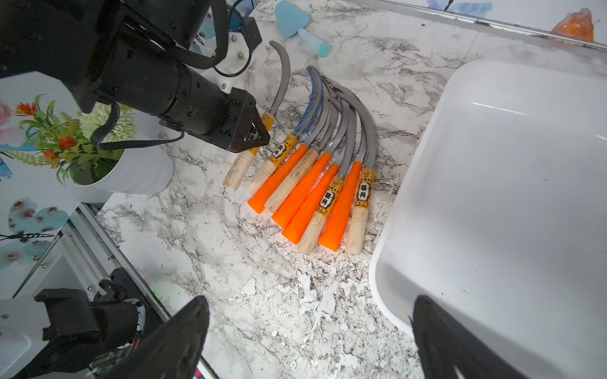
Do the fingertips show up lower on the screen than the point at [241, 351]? No.
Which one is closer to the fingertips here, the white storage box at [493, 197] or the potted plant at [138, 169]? The white storage box.
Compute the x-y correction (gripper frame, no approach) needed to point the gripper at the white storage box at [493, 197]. 266 mm right, 58 mm down.
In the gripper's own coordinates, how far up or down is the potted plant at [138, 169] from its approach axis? 54 mm down.
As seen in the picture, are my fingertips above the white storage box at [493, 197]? No.
